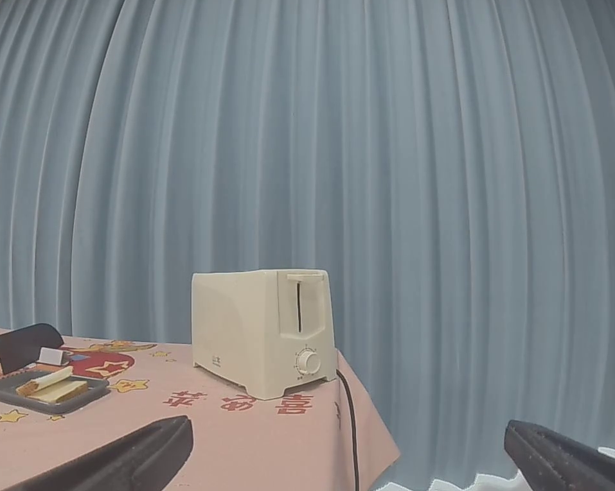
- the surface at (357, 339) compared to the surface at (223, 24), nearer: The surface at (357, 339).
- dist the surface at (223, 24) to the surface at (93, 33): 74 cm.
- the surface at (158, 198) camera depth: 130 cm.
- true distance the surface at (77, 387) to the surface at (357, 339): 96 cm.
